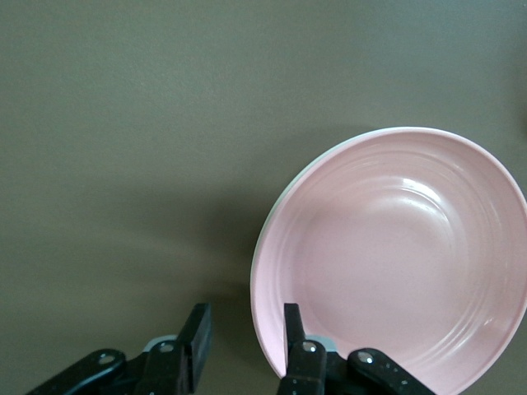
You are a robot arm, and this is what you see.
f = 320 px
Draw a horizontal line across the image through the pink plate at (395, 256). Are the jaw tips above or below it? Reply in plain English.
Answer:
In the image, the jaw tips are below the pink plate at (395, 256).
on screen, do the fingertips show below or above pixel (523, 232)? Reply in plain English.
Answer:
The fingertips appear below pixel (523, 232) in the image.
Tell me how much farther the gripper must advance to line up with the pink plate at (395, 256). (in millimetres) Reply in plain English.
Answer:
Moving straight along its axis, the tool tip reaches the level of the pink plate at (395, 256) after 70 mm.
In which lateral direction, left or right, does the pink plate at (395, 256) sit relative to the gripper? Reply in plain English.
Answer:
The side of the gripper that the pink plate at (395, 256) is on is the right.
